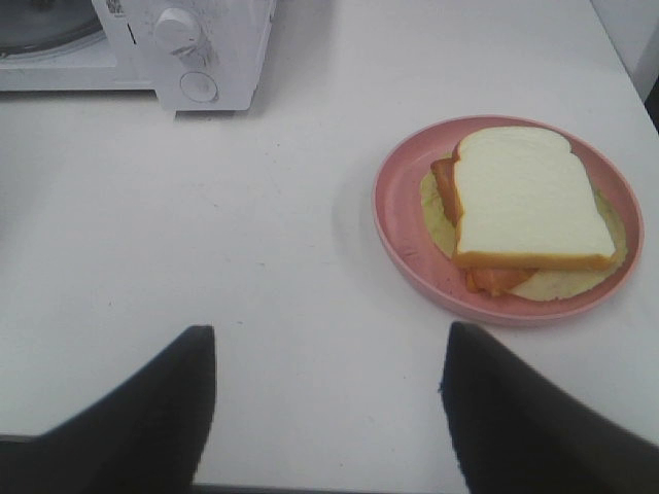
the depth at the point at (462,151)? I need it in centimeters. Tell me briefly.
The estimated depth of the point at (462,151) from the camera is 42.1 cm.
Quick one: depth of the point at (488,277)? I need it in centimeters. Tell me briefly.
The point at (488,277) is at a depth of 37.1 cm.
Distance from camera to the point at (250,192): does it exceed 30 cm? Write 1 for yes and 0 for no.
1
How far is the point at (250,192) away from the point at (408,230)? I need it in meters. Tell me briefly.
The straight-line distance between the point at (250,192) and the point at (408,230) is 0.152 m.
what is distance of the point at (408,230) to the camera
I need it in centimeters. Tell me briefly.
From the viewpoint of this photo, the point at (408,230) is 43.1 cm away.
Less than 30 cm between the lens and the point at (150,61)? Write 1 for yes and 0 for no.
0
